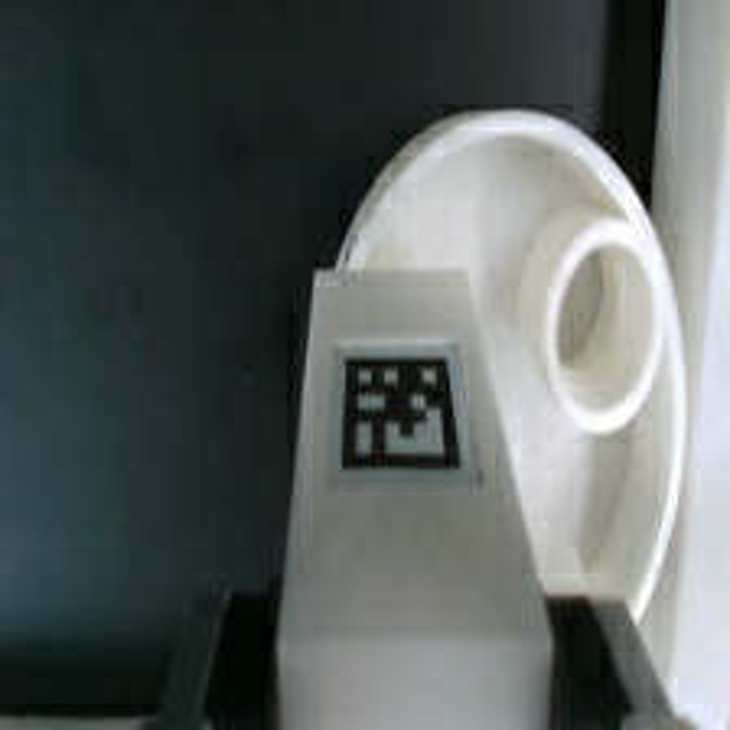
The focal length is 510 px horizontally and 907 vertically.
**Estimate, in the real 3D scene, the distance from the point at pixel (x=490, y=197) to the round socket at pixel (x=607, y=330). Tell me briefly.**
Close to 4.1 cm.

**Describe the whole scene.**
A white block-shaped part with tapering sides sits in the foreground, with a square black-and-white marker on its face. Behind it is a round white piece with a raised rim and a hollow ring inside. A dark surface fills the left side, and a white edge runs along the right.

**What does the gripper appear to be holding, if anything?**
A white block-shaped part

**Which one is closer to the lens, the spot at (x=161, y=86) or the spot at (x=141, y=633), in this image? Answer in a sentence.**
The spot at (x=161, y=86) is closer.

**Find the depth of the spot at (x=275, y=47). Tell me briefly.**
Close to 15.1 cm.

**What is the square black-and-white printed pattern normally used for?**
It is a marker that a camera can detect to identify an object or work out its position.

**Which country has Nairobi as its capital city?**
Kenya

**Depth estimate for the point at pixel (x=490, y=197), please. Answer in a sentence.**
I'd estimate 14.8 cm.

